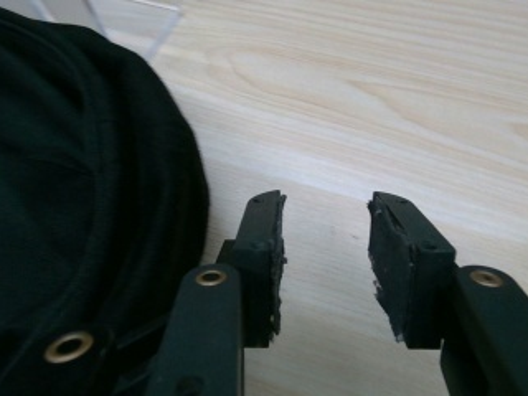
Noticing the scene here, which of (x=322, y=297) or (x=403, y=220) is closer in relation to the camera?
(x=403, y=220)

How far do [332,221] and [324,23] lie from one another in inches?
5.15

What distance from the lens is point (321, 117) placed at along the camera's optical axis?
182 millimetres

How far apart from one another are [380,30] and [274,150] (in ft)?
0.349

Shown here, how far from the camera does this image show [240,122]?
0.185 metres

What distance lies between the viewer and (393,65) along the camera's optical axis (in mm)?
195

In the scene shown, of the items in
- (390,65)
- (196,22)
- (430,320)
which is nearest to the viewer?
(430,320)

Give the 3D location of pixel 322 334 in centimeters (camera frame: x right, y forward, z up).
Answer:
(2.2, 13.4, -5.2)

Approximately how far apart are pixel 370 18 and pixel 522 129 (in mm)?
109

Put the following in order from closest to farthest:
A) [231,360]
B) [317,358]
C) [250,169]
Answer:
[231,360] → [317,358] → [250,169]

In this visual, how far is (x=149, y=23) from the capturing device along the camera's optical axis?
224 mm

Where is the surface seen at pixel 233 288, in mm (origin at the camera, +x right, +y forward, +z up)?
(-6, 69, -17)

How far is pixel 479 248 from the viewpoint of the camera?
14.4 cm

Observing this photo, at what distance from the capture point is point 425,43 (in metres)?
0.202

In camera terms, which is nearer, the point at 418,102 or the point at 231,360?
the point at 231,360

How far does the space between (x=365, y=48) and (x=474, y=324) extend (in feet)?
0.600

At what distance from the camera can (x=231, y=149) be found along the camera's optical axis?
17.8cm

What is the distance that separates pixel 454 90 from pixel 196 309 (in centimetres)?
18.4

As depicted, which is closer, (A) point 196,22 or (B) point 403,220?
(B) point 403,220

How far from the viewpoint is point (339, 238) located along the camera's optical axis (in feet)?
0.497

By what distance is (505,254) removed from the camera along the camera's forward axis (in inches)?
5.57

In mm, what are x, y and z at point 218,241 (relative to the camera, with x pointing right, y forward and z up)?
(-19, 155, -19)

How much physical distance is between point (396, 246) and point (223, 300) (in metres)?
0.040
